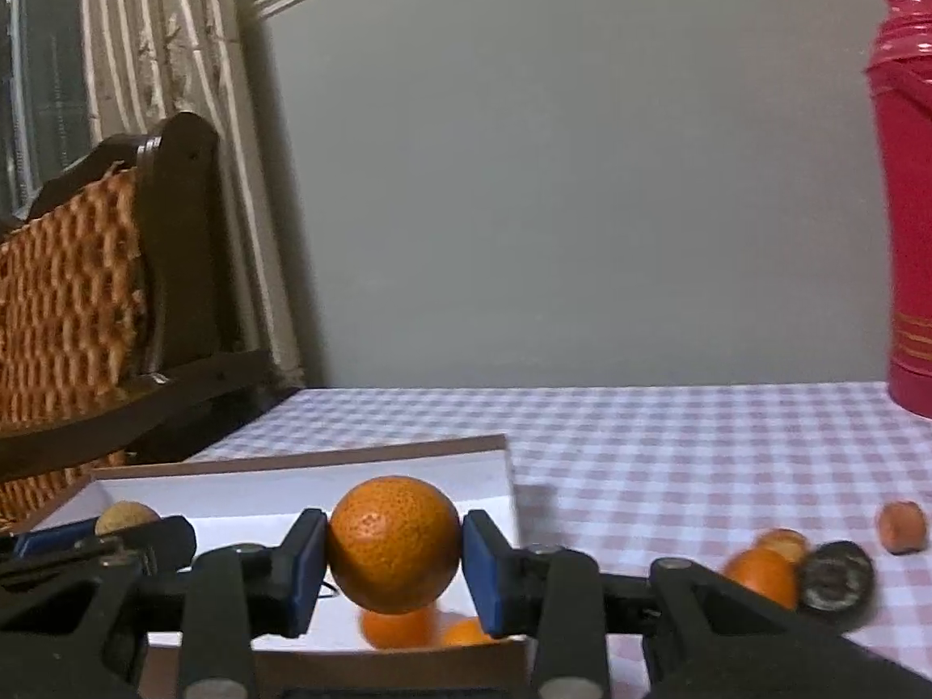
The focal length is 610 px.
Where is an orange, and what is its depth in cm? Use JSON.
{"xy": [394, 544], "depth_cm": 12.6}
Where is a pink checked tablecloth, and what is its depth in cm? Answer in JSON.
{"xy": [734, 447], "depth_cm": 38.6}
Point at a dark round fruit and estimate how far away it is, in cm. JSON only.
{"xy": [837, 576], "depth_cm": 19.3}
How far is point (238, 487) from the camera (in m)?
0.411
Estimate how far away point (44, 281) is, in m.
0.812
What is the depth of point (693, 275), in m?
0.530
